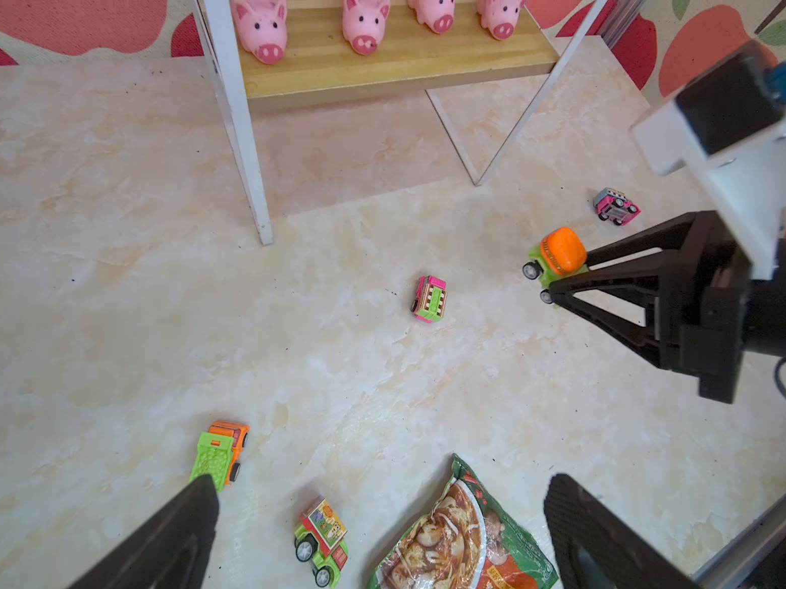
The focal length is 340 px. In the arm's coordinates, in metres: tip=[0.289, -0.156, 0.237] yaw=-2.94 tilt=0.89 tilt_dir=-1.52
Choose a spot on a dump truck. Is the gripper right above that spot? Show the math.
Dump truck: at (222, 451)
Where the gripper would land: (333, 467)
Error right in the picture ~ -0.088 m
Error up in the picture ~ 0.012 m
Picture right, in the arm's axes = (cos(yaw), sin(yaw)) = (cos(-2.94), sin(-2.94)) = (-0.980, -0.200)
Picture up, in the arm's axes = (-sin(yaw), cos(yaw)) = (0.200, -0.980)
Move = error right * picture right + error up * picture up = -0.088 * (-0.980, -0.200) + 0.012 * (0.200, -0.980) = (0.089, 0.006) m
Target = tip + move = (0.289, -0.156) + (0.089, 0.006) = (0.378, -0.150) m
Length of the move = sqrt(0.089**2 + 0.006**2) = 0.089 m
Lined up (within 0.02 m)? 0.089 >= 0.02, so no
